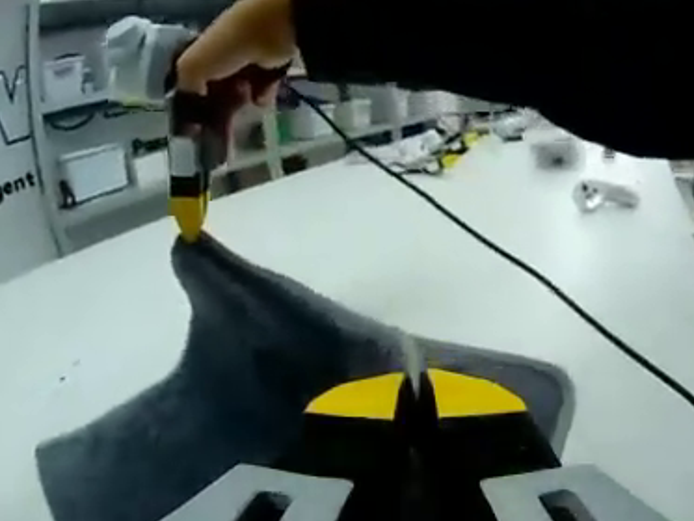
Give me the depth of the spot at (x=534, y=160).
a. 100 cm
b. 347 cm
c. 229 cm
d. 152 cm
a.
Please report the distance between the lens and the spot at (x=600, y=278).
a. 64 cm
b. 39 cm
b.
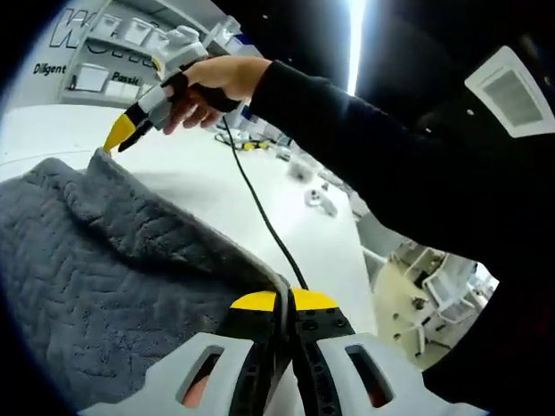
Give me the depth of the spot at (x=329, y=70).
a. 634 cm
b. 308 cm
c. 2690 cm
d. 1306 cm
b.
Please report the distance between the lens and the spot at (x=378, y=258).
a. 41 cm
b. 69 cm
b.
